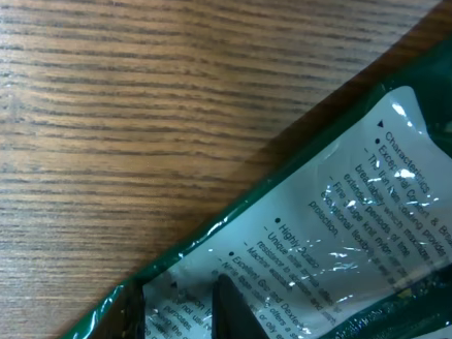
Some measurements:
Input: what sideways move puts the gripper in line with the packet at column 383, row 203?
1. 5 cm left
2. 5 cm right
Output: 2.
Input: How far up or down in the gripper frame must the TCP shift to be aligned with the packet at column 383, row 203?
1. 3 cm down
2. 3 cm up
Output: 2.
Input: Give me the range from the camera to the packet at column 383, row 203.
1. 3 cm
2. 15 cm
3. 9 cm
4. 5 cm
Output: 3.
